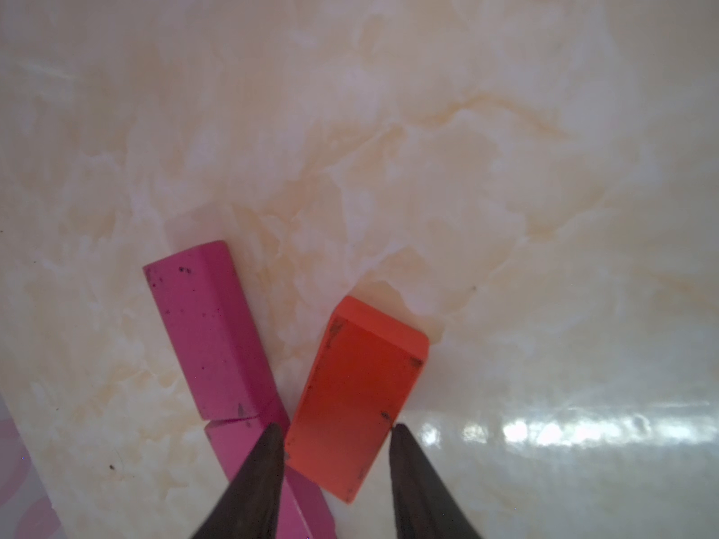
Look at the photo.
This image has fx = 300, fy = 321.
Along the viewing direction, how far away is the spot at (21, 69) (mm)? 115 mm.
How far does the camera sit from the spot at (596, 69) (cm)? 7.2 cm.
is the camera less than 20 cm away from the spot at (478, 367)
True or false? True.
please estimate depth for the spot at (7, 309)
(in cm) 15.6 cm.
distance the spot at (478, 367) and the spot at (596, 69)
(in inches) 3.0 in.
